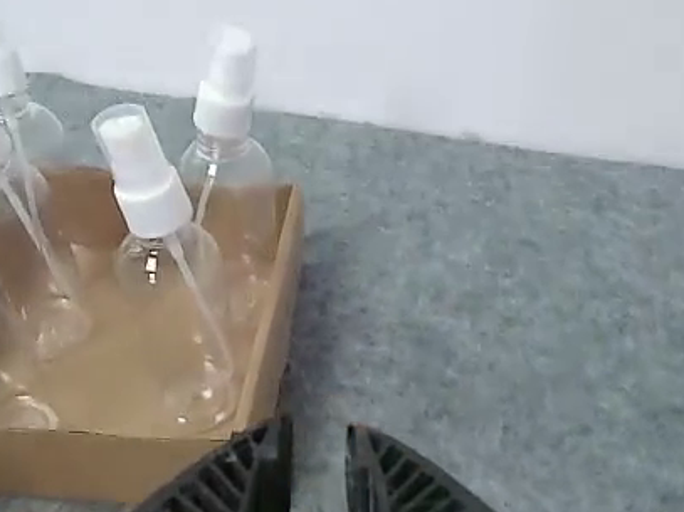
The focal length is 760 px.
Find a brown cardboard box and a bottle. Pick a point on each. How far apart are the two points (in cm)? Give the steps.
Brown cardboard box: pixel (106, 459), depth ≈ 28.2 cm
Bottle: pixel (168, 274), depth ≈ 27.9 cm
Gap across the image ≈ 7.2 cm
Depth gap = 28.2 - 27.9 = 0.3 cm
Distance = √(gap across the image² + depth gap²) = √(7.2² + 0.3²) = 7.2 cm
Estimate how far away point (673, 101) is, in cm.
45.6
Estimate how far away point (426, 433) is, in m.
0.33
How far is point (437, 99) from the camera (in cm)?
48.7
